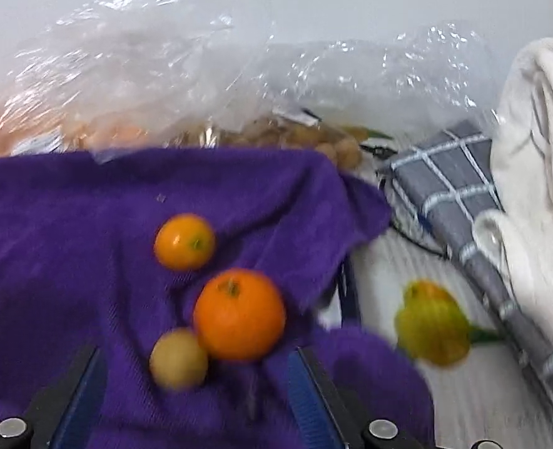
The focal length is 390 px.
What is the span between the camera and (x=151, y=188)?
27.2cm

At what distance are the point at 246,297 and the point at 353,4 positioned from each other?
0.305m

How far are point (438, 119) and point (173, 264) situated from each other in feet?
0.807

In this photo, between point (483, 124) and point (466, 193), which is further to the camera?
point (483, 124)

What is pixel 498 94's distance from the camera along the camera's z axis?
0.926ft

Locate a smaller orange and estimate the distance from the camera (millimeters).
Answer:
(185, 242), 203 millimeters

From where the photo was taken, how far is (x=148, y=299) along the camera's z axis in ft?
0.650

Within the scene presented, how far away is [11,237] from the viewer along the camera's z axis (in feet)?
0.763

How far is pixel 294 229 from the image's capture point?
9.62 inches

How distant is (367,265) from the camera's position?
241 millimetres

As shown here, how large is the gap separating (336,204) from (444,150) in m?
0.112

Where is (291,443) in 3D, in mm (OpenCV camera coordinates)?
(8, 77, 122)

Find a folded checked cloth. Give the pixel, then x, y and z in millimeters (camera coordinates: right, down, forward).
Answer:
[489, 272], at (127, 25, 202)

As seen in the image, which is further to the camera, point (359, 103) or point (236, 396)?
point (359, 103)

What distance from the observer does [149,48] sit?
0.955 feet

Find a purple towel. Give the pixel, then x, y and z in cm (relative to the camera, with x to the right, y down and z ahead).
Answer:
[76,218], at (-14.2, -0.6, 25.0)

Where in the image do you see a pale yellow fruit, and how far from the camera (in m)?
(177, 358), 0.155 m

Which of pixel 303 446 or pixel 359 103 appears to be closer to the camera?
pixel 303 446

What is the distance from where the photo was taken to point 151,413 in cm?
14.9

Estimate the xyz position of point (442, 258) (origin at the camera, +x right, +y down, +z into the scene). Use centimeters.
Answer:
(11.7, 2.1, 25.2)

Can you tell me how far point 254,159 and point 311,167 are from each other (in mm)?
40
